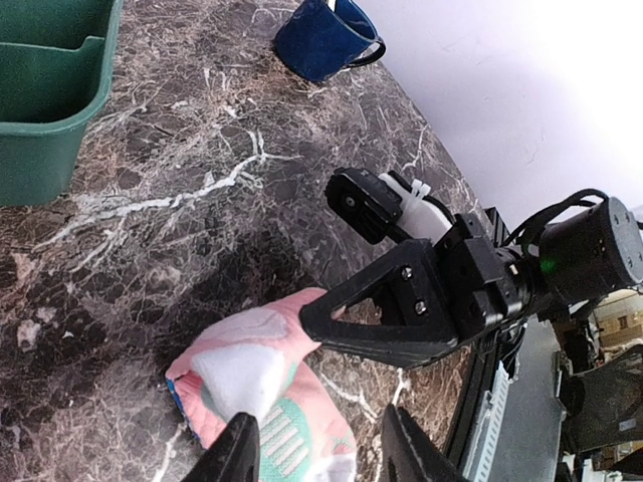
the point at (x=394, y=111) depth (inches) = 19.2
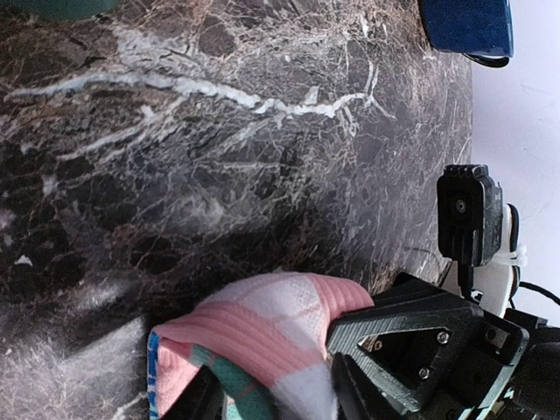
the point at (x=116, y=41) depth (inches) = 3.0
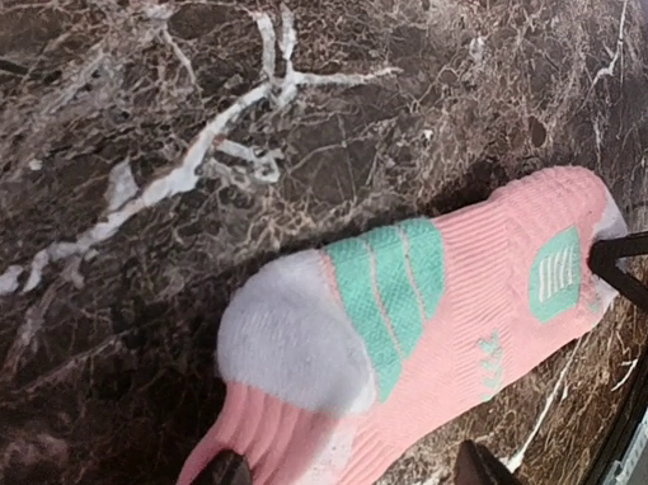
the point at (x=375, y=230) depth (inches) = 5.4
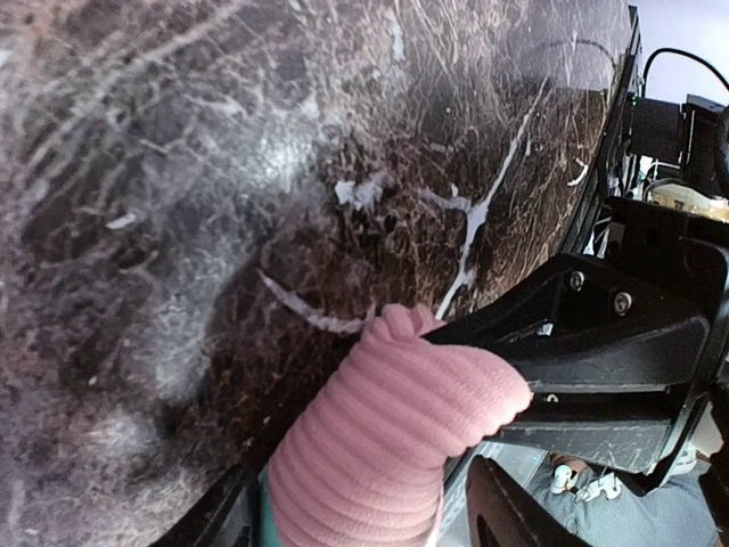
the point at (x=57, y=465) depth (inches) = 2.6
